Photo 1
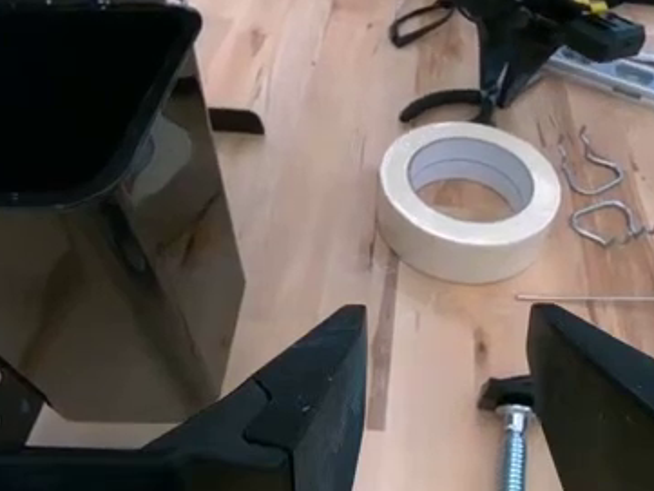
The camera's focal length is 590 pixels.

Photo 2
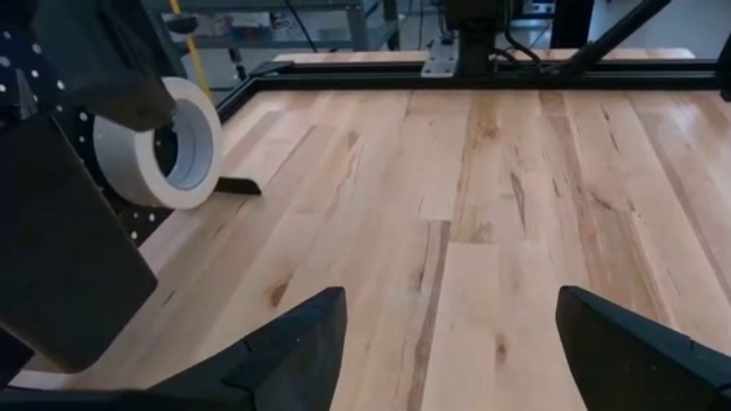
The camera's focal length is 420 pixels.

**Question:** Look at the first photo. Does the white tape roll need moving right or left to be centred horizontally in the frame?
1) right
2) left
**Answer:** 2)

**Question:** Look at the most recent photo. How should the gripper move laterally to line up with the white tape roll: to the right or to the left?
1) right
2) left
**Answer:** 2)

